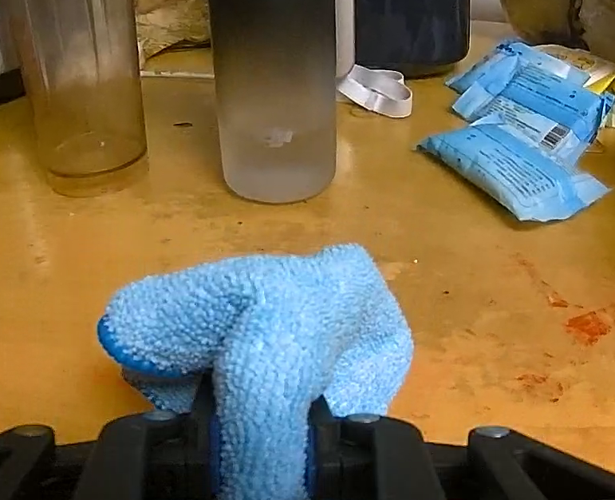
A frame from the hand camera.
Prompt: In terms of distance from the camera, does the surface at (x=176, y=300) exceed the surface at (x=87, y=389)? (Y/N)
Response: N

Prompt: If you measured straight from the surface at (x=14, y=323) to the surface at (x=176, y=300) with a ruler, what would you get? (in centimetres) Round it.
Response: 19 cm

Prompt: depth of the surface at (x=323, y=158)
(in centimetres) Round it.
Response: 36 cm

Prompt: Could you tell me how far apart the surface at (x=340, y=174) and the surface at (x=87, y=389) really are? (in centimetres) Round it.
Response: 23 cm

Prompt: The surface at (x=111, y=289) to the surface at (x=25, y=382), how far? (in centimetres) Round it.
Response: 7 cm

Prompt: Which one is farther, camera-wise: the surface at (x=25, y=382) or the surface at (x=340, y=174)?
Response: the surface at (x=340, y=174)

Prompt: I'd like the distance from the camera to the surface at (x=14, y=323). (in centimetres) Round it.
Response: 27 cm

